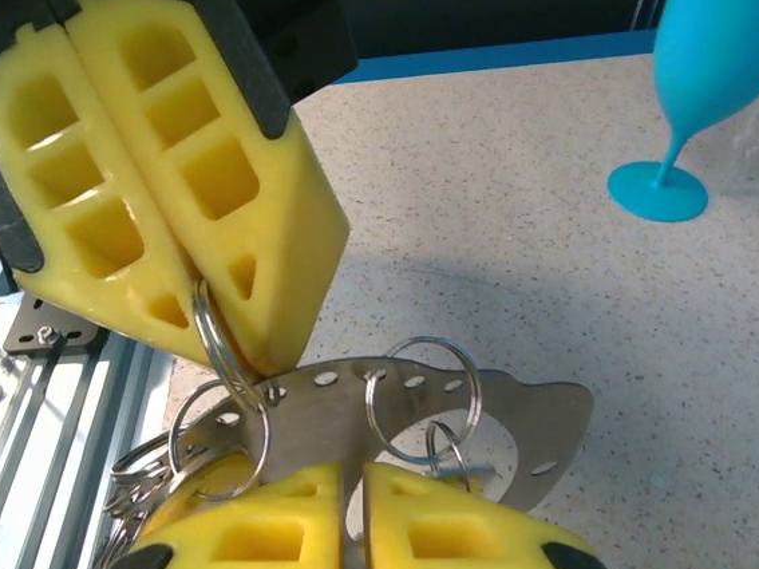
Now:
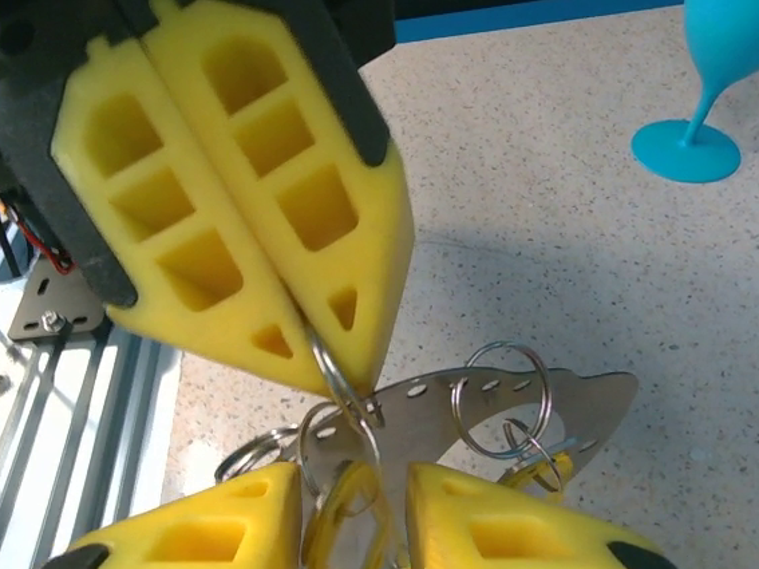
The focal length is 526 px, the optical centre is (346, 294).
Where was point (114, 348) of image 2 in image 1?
[106, 363]
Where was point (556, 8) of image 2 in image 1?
[542, 50]
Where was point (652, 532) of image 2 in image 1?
[611, 553]
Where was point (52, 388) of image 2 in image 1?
[44, 400]
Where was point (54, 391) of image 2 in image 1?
[45, 403]
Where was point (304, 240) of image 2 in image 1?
moved
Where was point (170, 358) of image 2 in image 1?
[160, 374]
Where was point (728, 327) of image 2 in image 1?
[691, 360]
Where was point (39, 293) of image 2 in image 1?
[35, 307]
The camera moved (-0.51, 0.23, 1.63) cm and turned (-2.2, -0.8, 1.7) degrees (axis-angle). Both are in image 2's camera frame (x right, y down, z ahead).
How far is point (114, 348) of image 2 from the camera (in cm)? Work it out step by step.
In image 1: (106, 363)
Lens distortion: small
Without the rotation = (106, 363) rotated by (2.2, 0.8, -1.7) degrees = (118, 349)
Disparity in x = 118 - 114 = 4 px, too small to triangulate
Estimated depth ≈ 34.6 cm
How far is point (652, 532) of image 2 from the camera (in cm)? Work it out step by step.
In image 1: (611, 553)
Lens distortion: small
Without the rotation = (611, 553) rotated by (2.2, 0.8, -1.7) degrees = (623, 522)
Disparity in x = 623 - 652 = -29 px
Pixels from centre = 623 - 346 = 277 px
Depth = (focal length * move right - pixels from centre * move ahead) / disparity = (526 * (-0.51) - 277 * 1.63) / (-29) = (-268.26 - 451.51) / (-29) = -719.77 / (-29) = 24.8 cm
